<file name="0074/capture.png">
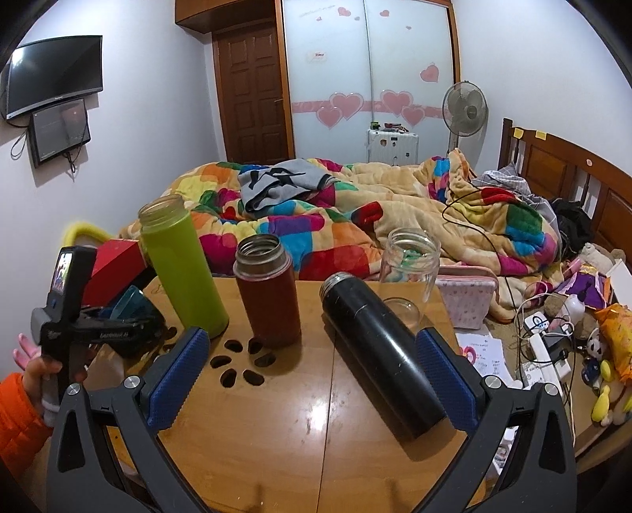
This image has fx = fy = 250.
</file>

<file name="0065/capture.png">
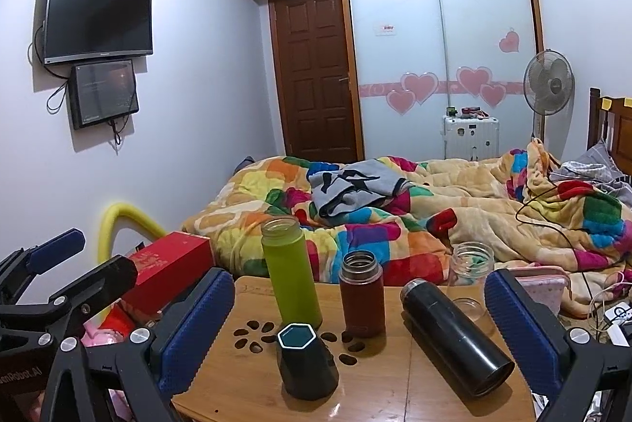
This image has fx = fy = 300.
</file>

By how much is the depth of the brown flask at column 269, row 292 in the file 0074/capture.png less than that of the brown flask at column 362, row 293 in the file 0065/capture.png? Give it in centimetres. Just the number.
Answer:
14.9
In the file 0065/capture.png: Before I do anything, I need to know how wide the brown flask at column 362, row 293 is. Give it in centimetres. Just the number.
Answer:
5.9
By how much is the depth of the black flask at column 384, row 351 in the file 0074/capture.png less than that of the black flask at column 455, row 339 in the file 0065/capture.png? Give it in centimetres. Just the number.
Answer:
11.3
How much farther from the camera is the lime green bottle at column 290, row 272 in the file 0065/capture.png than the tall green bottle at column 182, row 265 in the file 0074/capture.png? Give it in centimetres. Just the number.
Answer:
15.6
